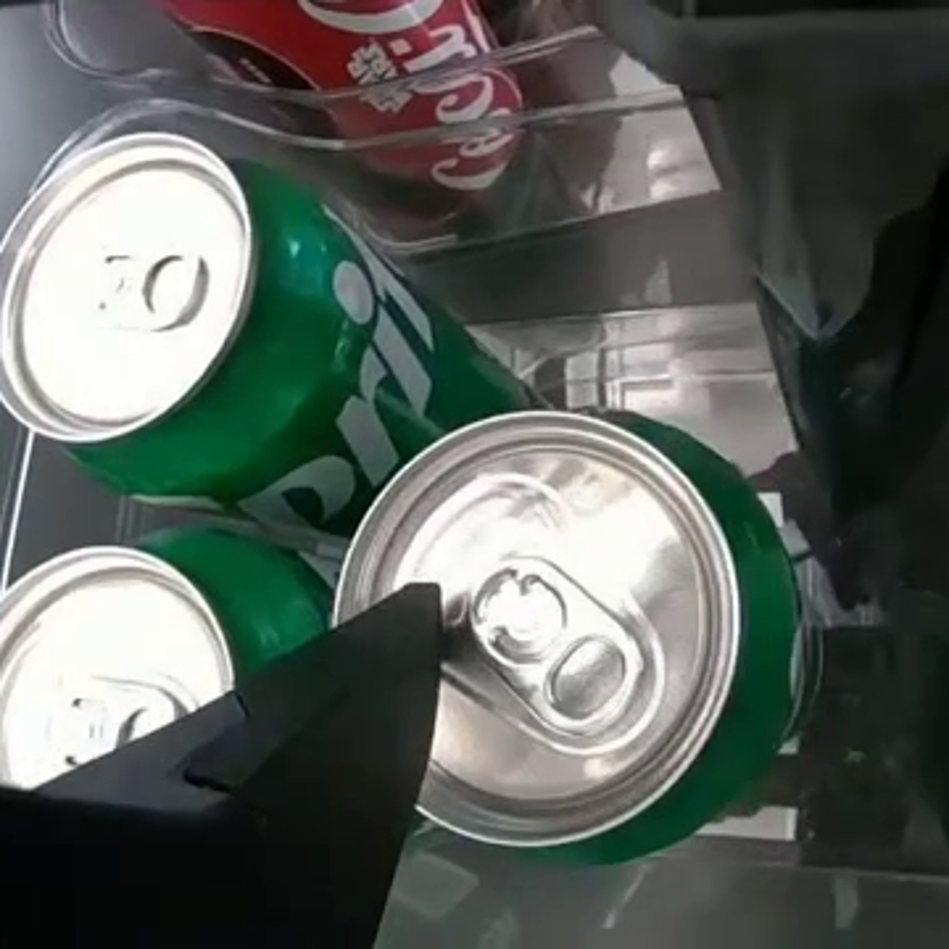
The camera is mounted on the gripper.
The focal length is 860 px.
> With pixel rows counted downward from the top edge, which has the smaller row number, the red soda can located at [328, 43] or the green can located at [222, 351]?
the red soda can
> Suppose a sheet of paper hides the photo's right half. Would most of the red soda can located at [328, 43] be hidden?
no
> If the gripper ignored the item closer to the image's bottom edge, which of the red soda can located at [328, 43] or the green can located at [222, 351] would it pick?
the red soda can
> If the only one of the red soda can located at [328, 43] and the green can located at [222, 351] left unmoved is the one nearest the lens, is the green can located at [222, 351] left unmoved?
yes
